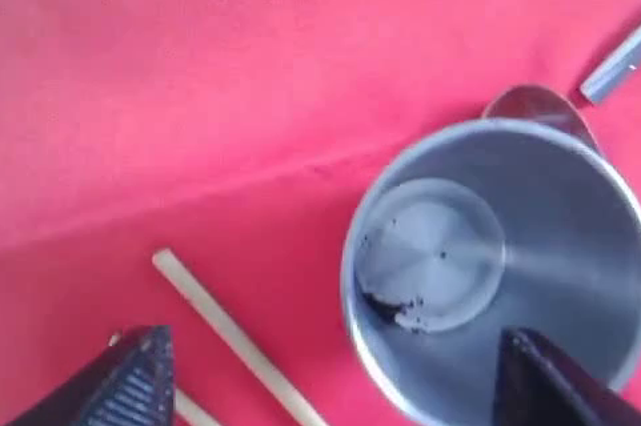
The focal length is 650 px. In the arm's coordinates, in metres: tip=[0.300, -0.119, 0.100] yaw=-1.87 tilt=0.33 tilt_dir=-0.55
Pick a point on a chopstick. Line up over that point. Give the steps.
Chopstick: at (165, 261)
Going straight down, the gripper lands at: (311, 275)
Offset right in the image ≈ -0.050 m
Offset up in the image ≈ 0.006 m
Image right, in the arm's axes = (cos(yaw), sin(yaw)) = (cos(-1.87), sin(-1.87)) = (-0.295, -0.956)
Image up, in the arm's axes = (-sin(yaw), cos(yaw)) = (0.956, -0.295)
Move = offset right × image right + offset up × image up = -0.050 × (-0.295, -0.956) + 0.006 × (0.956, -0.295) = (0.020, 0.046) m
Goal = tip + move = (0.300, -0.119) + (0.020, 0.046) = (0.320, -0.073) m
Length of the move = √(0.020² + 0.046²) = 0.050 m
Lined up before the move (within 0.02 m)? 0.050 ≥ 0.02, so no
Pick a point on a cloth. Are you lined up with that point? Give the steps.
Cloth: at (139, 81)
Going straight down, the gripper lands at: (311, 275)
Offset right in the image ≈ -0.058 m
Offset up in the image ≈ 0.067 m
Image right, in the arm's axes = (cos(yaw), sin(yaw)) = (cos(-1.87), sin(-1.87)) = (-0.295, -0.956)
Image up, in the arm's axes = (-sin(yaw), cos(yaw)) = (0.956, -0.295)
Move = offset right × image right + offset up × image up = -0.058 × (-0.295, -0.956) + 0.067 × (0.956, -0.295) = (0.081, 0.036) m
Goal = tip + move = (0.300, -0.119) + (0.081, 0.036) = (0.381, -0.083) m
Length of the move = √(0.081² + 0.036²) = 0.089 m
Lined up (within 0.02 m)? 0.089 ≥ 0.02, so no
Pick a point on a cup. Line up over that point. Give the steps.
Cup: at (497, 225)
Going straight down, the gripper lands at: (311, 275)
Offset right in the image ≈ 0.068 m
Offset up in the image ≈ 0.018 m
Image right, in the arm's axes = (cos(yaw), sin(yaw)) = (cos(-1.87), sin(-1.87)) = (-0.295, -0.956)
Image up, in the arm's axes = (-sin(yaw), cos(yaw)) = (0.956, -0.295)
Move = offset right × image right + offset up × image up = 0.068 × (-0.295, -0.956) + 0.018 × (0.956, -0.295) = (-0.003, -0.070) m
Goal = tip + move = (0.300, -0.119) + (-0.003, -0.070) = (0.297, -0.189) m
Length of the move = √((-0.003)² + (-0.070)²) = 0.070 m
Lined up before the move (within 0.02 m)? 0.070 ≥ 0.02, so no
